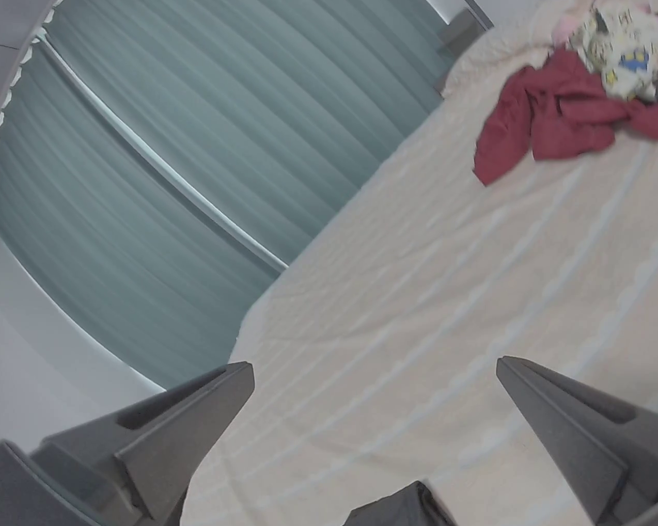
Input: How far away does point (457, 369) sit from the point where this was shot? Spell it out.
Output: twenty-seven centimetres
Input: Estimate depth: point (325, 381). Spell it out.
Output: forty-seven centimetres
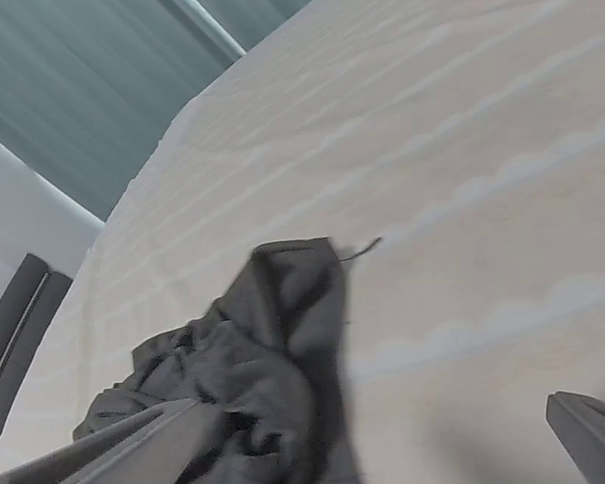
Input: How far away does point (544, 459) sit from the point where this was shot? Spell it out.
Output: eleven centimetres
Input: Estimate depth: point (158, 126). Spell it out.
Output: one hundred ninety-five centimetres
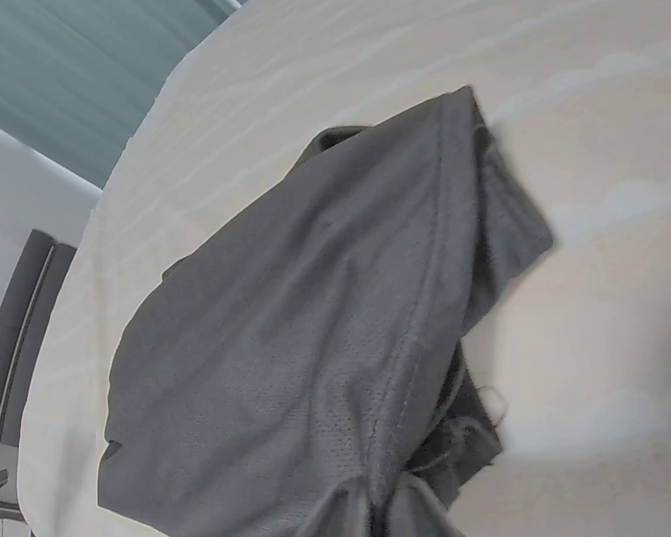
Input: How far away does point (164, 108) sit from the point where this was shot? Spell it out.
Output: eighty-six centimetres
Input: Estimate depth: point (127, 477). Spell it out.
Output: nineteen centimetres
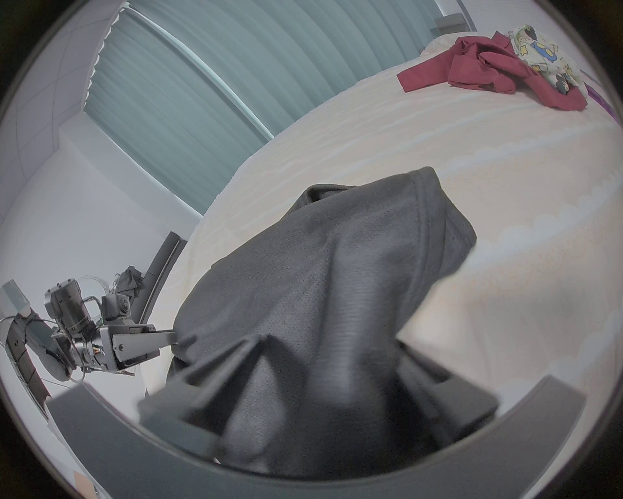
Input: How far away does point (189, 254) sit from the point where this was shot? Spell it out.
Output: fifty-four centimetres
Input: Estimate depth: point (224, 117). Spell it out.
Output: one hundred eighteen centimetres
